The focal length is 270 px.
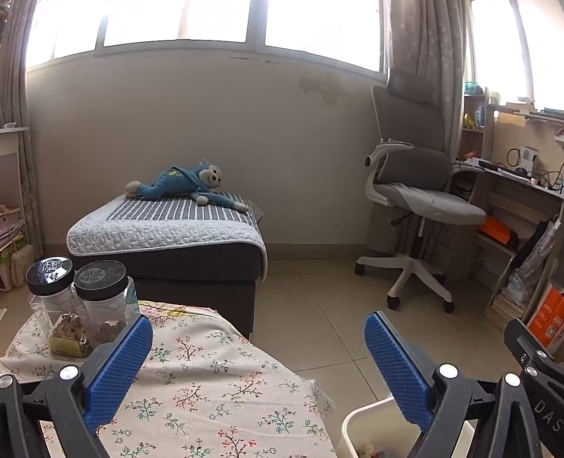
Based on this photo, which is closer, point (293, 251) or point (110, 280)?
point (110, 280)

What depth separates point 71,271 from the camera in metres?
0.316

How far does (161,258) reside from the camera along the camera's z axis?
2.019 feet

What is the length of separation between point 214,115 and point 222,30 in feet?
1.492

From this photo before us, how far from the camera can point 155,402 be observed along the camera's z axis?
29.7 cm

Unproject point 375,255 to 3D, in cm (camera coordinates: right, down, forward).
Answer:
(55.8, 15.0, 151.2)

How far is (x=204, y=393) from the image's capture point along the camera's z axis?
1.103ft

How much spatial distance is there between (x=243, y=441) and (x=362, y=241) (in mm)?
1397

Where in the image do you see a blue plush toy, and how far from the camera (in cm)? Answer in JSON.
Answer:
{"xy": [182, 182], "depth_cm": 89.4}

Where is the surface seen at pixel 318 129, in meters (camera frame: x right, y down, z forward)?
(0.185, -0.495, 1.254)

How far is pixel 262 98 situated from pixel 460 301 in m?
1.426

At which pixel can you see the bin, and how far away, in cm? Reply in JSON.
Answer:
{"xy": [355, 427], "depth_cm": 33.4}

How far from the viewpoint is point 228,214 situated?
775 mm

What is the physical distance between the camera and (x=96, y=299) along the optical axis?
302mm

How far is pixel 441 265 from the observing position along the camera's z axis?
4.514ft

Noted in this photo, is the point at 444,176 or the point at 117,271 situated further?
the point at 444,176

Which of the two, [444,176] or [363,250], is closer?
[444,176]

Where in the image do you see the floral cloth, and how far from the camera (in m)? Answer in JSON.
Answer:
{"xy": [195, 409], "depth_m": 0.303}

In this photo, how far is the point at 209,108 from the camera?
3.575 ft

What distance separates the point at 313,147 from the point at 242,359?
1090 millimetres
